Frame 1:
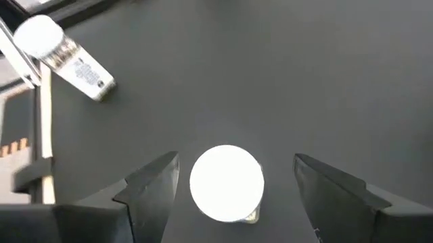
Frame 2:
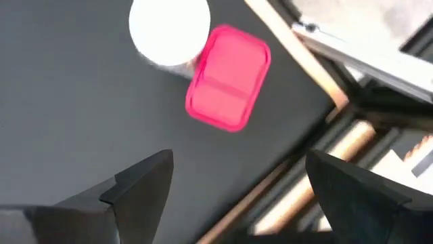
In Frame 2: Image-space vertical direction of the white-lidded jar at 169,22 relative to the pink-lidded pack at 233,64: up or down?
Up
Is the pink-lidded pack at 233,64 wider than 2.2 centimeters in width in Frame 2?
Yes
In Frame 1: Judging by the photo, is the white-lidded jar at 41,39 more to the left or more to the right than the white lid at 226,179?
Left
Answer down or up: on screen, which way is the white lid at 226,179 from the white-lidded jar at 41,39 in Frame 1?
Down
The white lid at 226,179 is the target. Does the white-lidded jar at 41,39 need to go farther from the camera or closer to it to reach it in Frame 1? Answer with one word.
Closer
